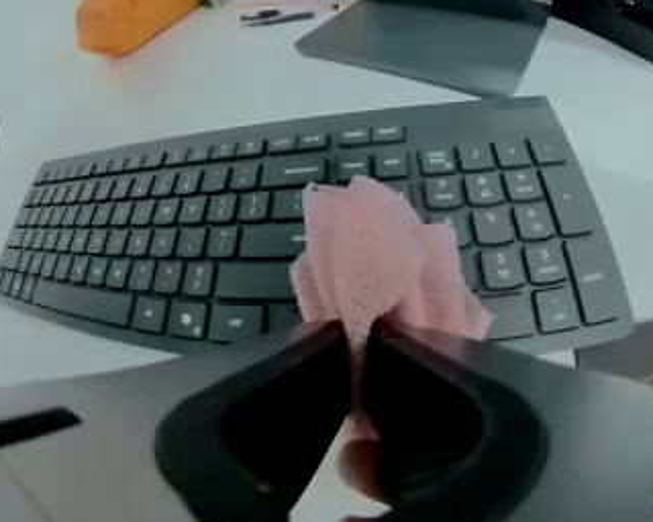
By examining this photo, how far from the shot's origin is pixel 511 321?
0.109m

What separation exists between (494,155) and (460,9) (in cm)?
21.4

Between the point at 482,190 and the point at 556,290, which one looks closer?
the point at 556,290

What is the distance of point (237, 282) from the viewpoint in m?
0.144

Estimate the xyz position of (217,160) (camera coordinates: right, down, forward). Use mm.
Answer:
(-66, -58, 173)

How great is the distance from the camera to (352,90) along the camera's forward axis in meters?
0.212

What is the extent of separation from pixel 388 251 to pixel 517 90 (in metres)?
0.172

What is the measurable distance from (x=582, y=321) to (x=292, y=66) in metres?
0.287

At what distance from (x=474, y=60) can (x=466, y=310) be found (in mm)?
192

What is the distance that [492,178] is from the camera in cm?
12.7

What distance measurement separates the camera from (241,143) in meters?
0.172

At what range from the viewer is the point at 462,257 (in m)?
0.121

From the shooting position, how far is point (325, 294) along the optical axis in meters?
0.118

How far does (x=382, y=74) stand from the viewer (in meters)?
0.212

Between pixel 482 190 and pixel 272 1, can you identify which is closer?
pixel 482 190

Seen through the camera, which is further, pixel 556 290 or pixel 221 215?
pixel 221 215

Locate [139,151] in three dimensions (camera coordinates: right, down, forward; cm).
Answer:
(-13.6, -7.1, 19.6)
